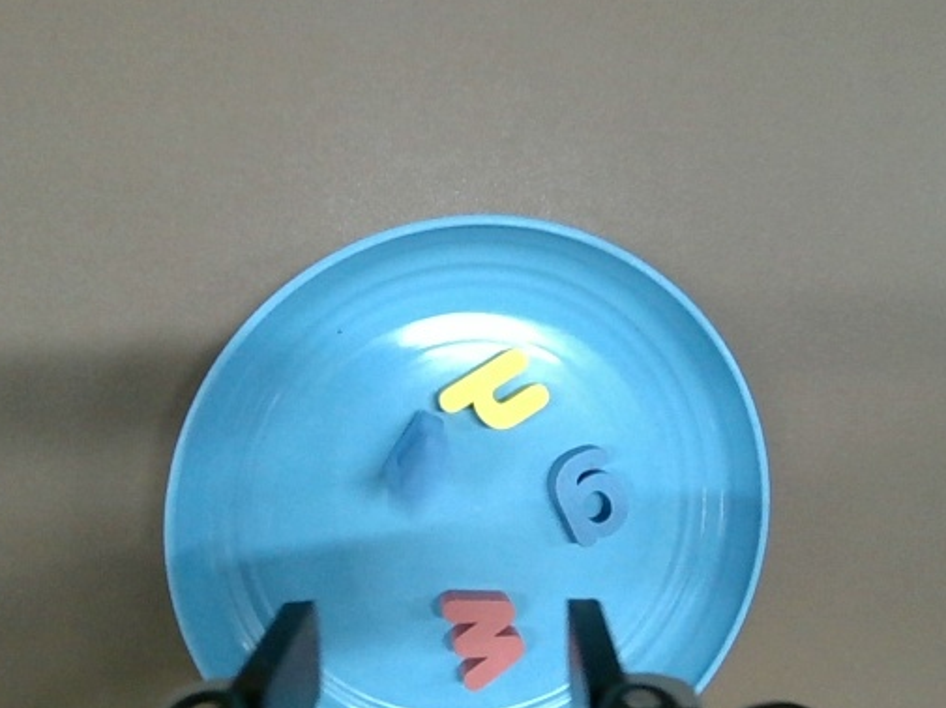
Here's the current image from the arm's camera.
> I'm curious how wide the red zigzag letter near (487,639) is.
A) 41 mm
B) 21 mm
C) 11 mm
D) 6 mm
B
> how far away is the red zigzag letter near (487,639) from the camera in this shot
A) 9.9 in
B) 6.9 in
A
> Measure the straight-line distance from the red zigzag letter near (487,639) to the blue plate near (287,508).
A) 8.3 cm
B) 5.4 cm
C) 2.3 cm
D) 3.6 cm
A
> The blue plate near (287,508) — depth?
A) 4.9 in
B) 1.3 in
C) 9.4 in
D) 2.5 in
C
